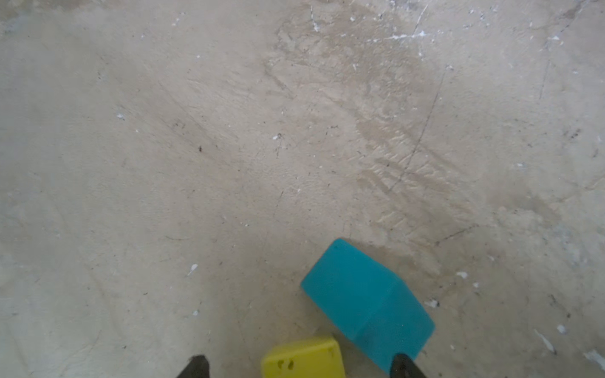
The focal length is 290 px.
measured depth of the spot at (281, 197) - 15.0 centimeters
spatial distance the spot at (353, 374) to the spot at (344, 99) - 13.2 centimeters
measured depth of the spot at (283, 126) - 16.2 centimeters
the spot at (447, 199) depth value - 14.6 centimeters
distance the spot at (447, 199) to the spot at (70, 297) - 19.3 centimeters
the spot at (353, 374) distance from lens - 12.3 centimeters
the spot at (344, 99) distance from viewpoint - 16.7 centimeters
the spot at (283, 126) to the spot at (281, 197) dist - 3.9 centimeters
